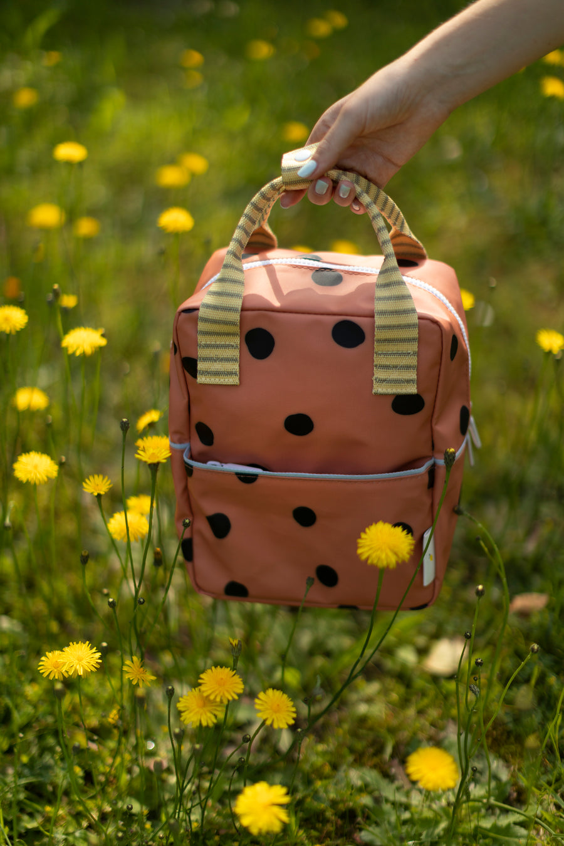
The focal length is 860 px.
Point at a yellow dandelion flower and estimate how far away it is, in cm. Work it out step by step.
Pixel: (385, 545)
Edge pixels: (357, 545), (413, 545)
Size in pixels = 413 − 357 = 56 px
True size ≈ 4.0 cm
Distance = focal length × true size / size in pixels = 860 × 4.0 / 56 = 61.4 cm
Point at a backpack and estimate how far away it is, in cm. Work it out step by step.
Pixel: (318, 412)
Edge pixels: (301, 601), (335, 172)
Size in pixels = √((335 − 301)² + (601 − 172)²) = 430 px
True size ≈ 35.3 cm
Distance = focal length × true size / size in pixels = 860 × 35.3 / 430 = 70.6 cm
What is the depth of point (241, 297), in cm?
68.6
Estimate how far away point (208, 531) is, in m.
0.746
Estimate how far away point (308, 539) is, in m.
0.729
